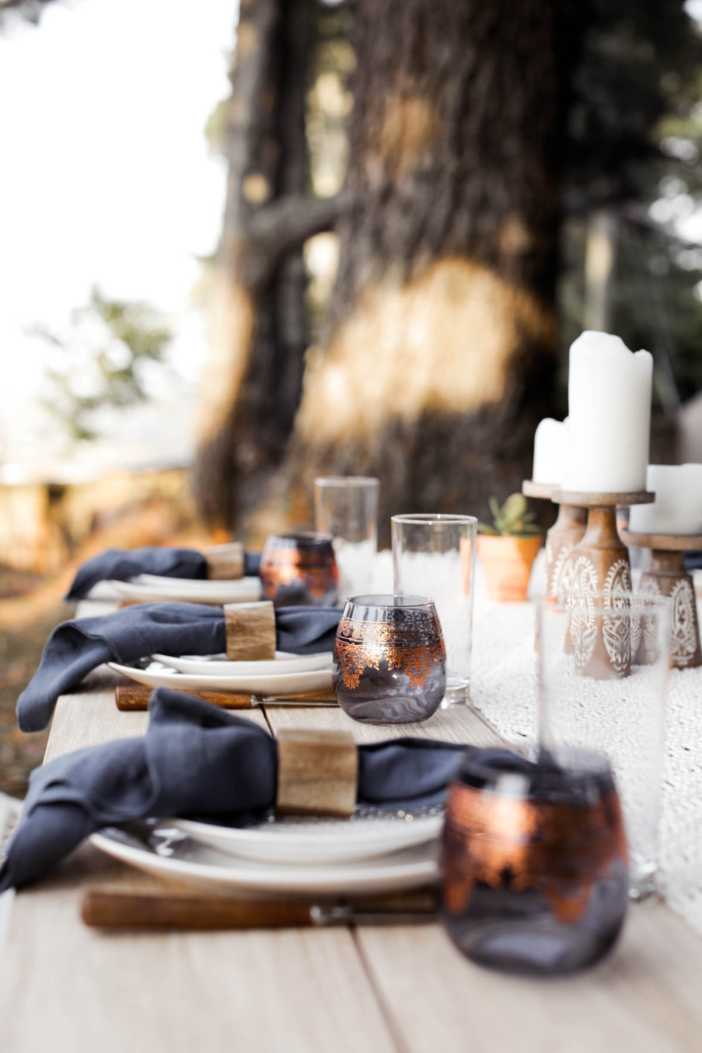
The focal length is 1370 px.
the tall clear glass at pixel (612, 701) width (real) (cm)	7.3
Euclidean distance the folded napkin at pixel (150, 638) to the knife with wooden handle at pixel (245, 911) (cm)	44.0
distance camera to the folded napkin at pixel (150, 638) (cm)	111.2
the tall clear glass at pixel (612, 701) length estimate (cm)	17.7
